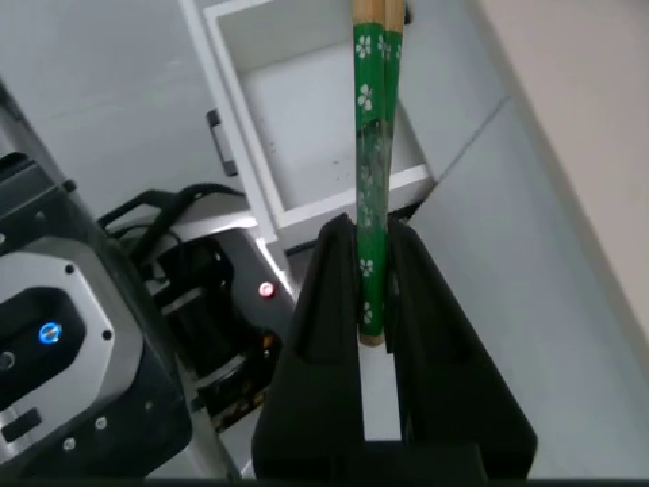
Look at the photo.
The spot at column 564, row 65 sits 10.5 in from the camera.
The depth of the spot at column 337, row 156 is 27.0 in.
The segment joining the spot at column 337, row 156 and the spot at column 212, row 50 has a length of 9.0 in.
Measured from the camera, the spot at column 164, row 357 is 13.6 in away.
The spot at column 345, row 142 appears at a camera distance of 27.0 in.
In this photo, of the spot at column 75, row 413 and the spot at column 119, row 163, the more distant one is the spot at column 119, row 163.
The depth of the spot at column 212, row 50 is 22.3 in.
